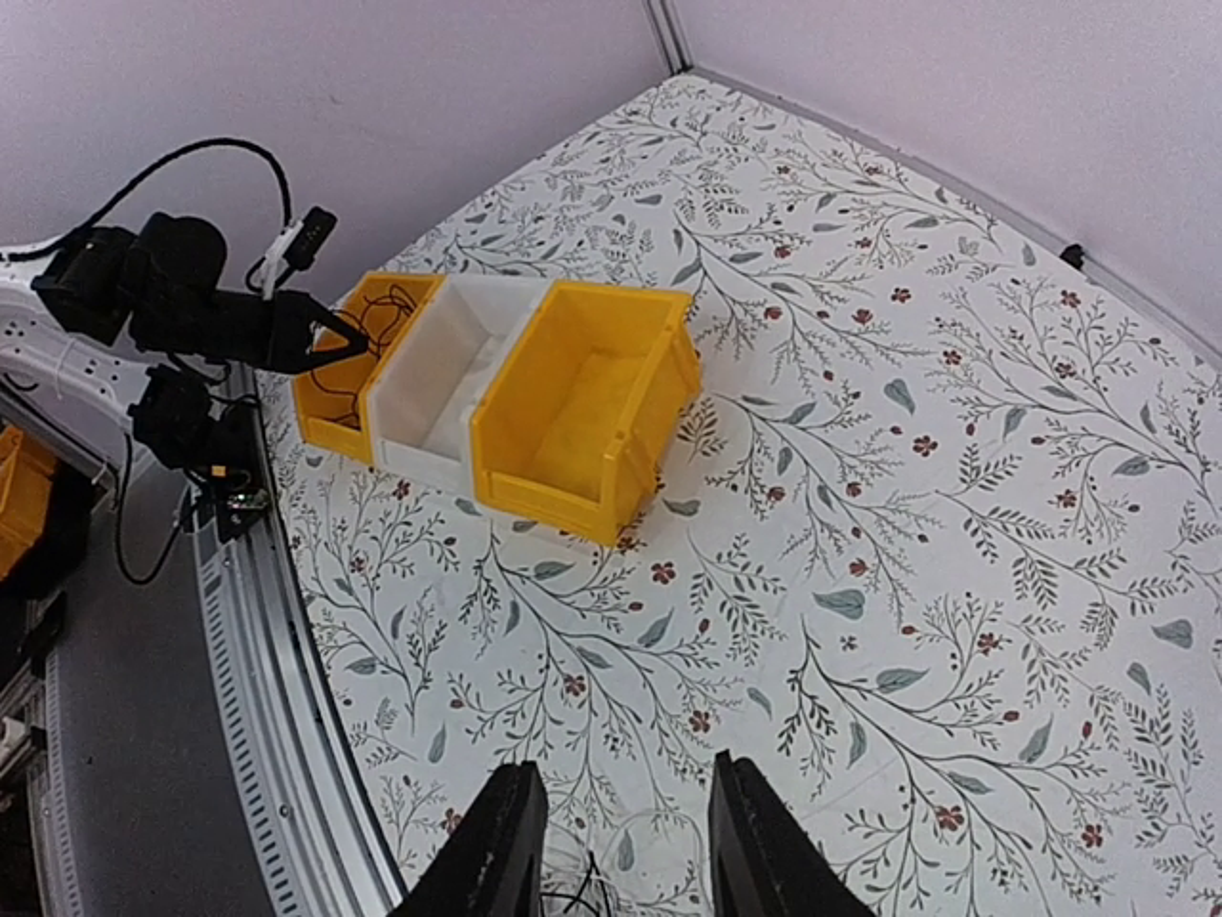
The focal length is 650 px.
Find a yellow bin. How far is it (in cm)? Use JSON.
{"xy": [575, 421], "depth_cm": 52.1}
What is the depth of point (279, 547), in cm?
57.5
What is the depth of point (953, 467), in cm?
39.8
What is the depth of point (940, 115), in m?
0.508
